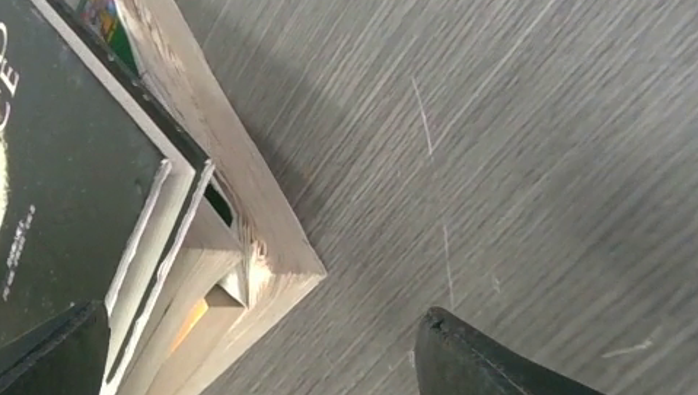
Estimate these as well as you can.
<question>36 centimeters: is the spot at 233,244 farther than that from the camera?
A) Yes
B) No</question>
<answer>B) No</answer>
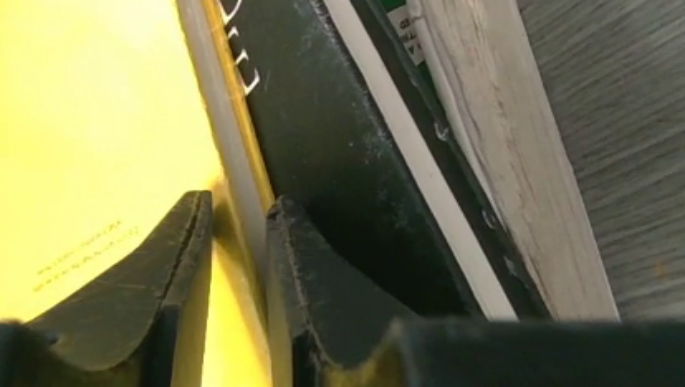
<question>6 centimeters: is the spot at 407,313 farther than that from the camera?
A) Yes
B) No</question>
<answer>A) Yes</answer>
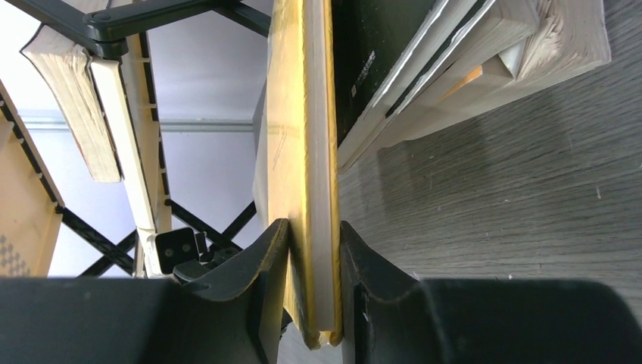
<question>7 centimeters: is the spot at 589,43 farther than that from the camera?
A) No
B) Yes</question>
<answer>B) Yes</answer>
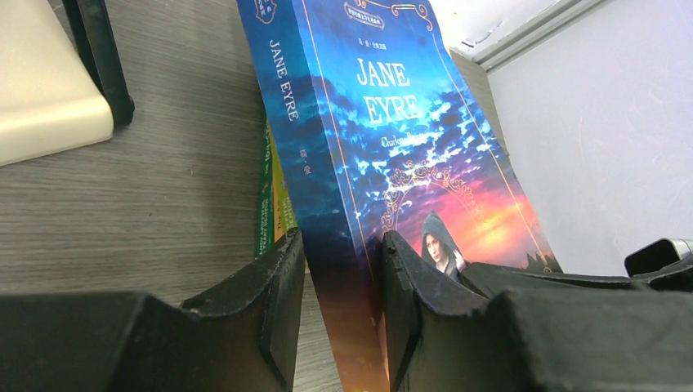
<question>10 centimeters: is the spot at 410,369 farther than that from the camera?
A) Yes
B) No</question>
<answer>B) No</answer>
